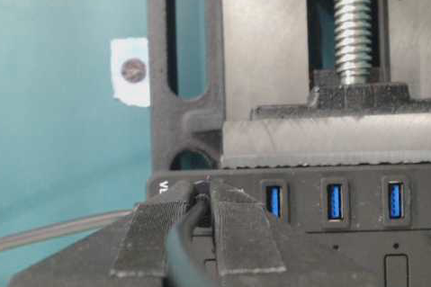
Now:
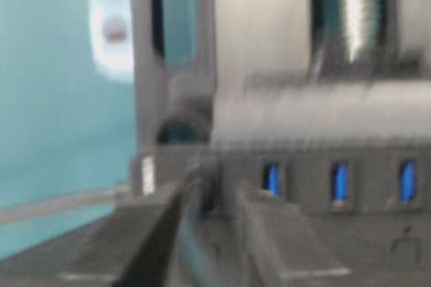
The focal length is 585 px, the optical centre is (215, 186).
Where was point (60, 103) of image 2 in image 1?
[83, 135]
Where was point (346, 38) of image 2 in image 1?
[340, 75]
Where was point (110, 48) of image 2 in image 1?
[129, 86]
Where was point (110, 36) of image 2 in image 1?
[129, 77]
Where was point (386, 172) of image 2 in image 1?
[376, 192]
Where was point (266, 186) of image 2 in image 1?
[269, 207]
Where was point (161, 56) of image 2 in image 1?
[175, 94]
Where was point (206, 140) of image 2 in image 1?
[216, 167]
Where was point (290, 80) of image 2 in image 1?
[289, 111]
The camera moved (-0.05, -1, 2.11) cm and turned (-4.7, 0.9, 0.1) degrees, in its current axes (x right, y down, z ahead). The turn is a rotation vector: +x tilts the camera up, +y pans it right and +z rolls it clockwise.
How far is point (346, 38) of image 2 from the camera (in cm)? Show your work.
Same point in image 1: (340, 75)
Lens distortion: small
With the camera's turn undone = (340, 75) rotated by (4.7, -0.9, -0.1) degrees = (332, 25)
Shift in x = 332 − 346 = -14 px
Pixels from centre = 332 − 215 = 117 px
Depth = (focal length × move right − pixels from centre × move ahead) / shift = (585 × (-0.05) − 117 × 2.11) / (-14) = (-29.25 − 246.87) / (-14) = -276.12 / (-14) = 19.7 cm
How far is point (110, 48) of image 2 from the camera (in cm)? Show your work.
Same point in image 1: (129, 86)
Lens distortion: small
With the camera's turn undone = (129, 86) rotated by (4.7, -0.9, -0.1) degrees = (118, 36)
Shift in y = 36 − 48 = -12 px
Pixels from centre = 36 − 186 = -150 px
Depth = (focal length × move down − pixels from centre × move ahead) / shift = (585 × (-1) − (-150) × 2.11) / (-12) = (-585 − (-316.5)) / (-12) = -268.5 / (-12) = 22.4 cm
